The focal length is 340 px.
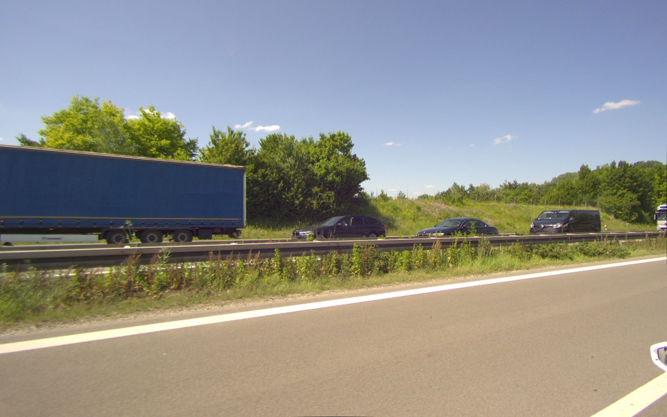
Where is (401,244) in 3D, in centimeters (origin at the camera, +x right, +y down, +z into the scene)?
(173, 85, 900)

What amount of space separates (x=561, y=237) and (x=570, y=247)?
1.20 meters

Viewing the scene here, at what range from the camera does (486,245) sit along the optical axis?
1027 cm

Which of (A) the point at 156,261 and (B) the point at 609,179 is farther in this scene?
(B) the point at 609,179

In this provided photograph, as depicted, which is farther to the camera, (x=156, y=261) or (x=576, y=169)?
(x=576, y=169)

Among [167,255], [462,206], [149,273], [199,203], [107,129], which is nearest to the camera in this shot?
[149,273]

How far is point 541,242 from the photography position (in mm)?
12108

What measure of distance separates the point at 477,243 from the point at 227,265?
279 inches

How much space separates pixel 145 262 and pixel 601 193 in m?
88.7

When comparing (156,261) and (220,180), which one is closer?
(156,261)

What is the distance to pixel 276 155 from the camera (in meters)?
33.0

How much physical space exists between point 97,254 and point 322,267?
4168 millimetres

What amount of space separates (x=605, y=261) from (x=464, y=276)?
6.01 metres

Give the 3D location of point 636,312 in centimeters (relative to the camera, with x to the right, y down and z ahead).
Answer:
(464, 150, 528)

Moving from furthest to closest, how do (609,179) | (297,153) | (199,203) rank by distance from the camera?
(609,179) → (297,153) → (199,203)

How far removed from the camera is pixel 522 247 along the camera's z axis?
11941 mm

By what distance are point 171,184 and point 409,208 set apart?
2961 centimetres

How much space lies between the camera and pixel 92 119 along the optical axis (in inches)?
1111

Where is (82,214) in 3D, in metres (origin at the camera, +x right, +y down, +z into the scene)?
(-10.73, 0.14, 14.47)

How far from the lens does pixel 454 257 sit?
31.9ft

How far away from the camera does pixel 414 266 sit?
849cm

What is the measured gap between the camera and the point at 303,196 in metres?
32.3

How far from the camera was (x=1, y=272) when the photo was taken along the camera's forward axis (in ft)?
18.4
